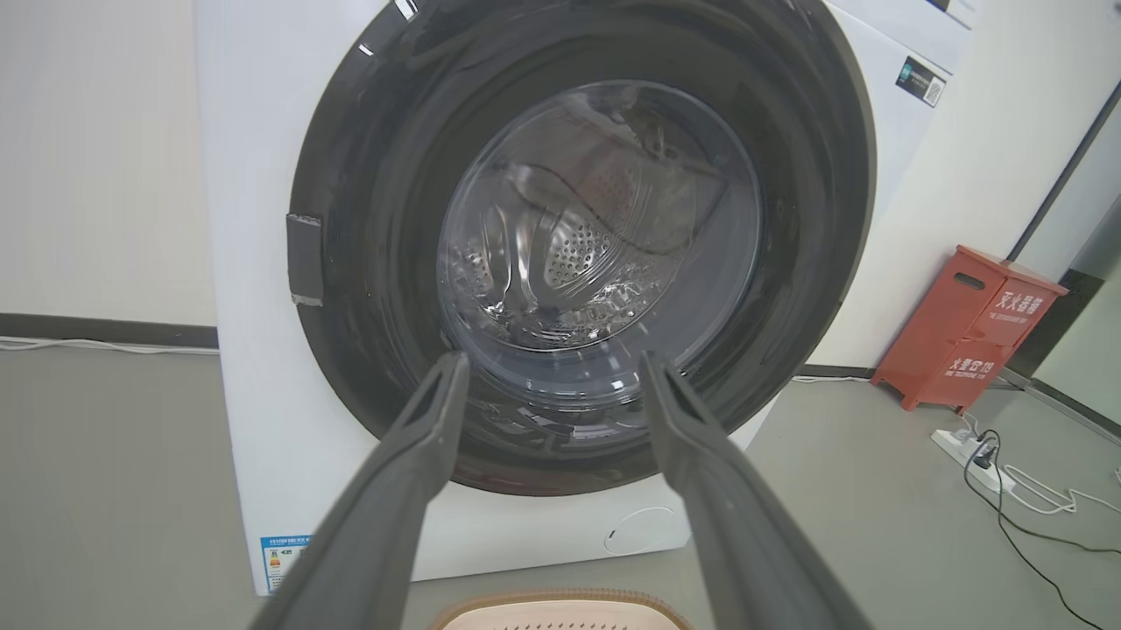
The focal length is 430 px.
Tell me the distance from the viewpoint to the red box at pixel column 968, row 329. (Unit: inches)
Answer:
Close to 41.7 inches.
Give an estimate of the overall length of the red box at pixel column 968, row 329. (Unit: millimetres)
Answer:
Roughly 438 millimetres at its longest.
